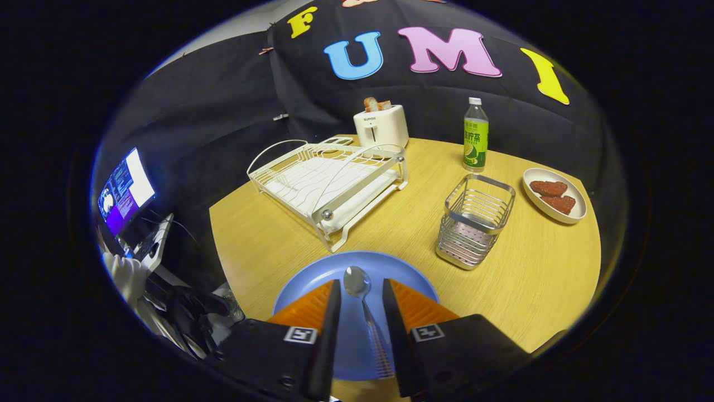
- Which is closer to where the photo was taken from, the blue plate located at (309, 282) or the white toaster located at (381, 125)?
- The blue plate
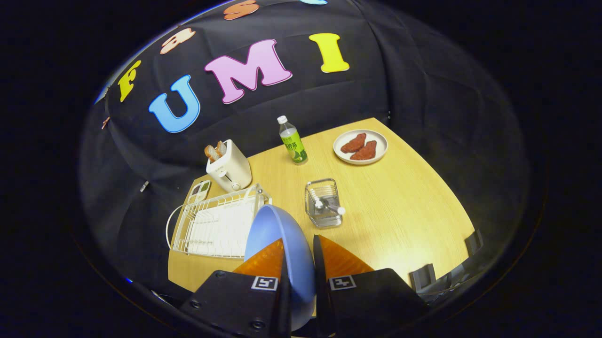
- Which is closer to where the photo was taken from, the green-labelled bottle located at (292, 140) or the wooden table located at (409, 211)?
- The wooden table
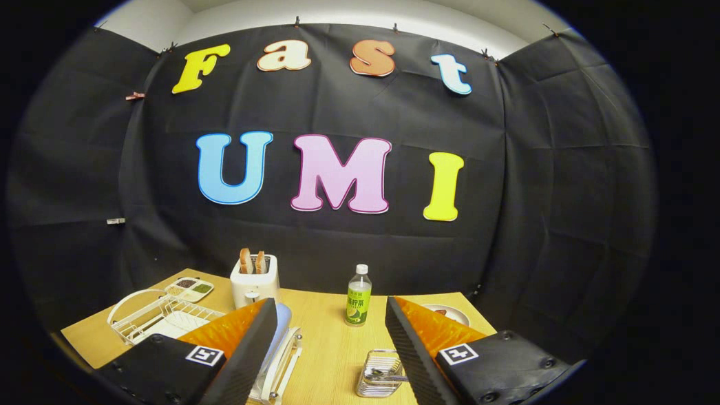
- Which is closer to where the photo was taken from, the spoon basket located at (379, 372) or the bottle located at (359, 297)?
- The spoon basket
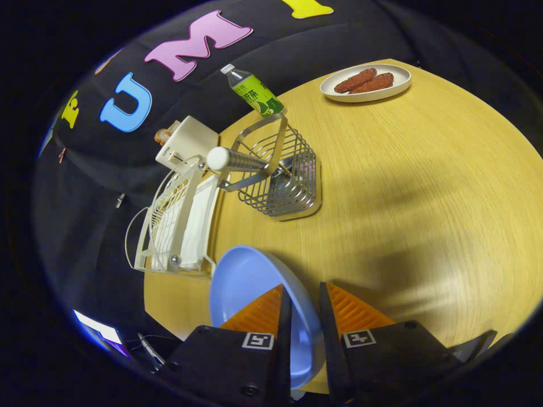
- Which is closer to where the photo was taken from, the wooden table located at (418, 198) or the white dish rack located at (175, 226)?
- The wooden table
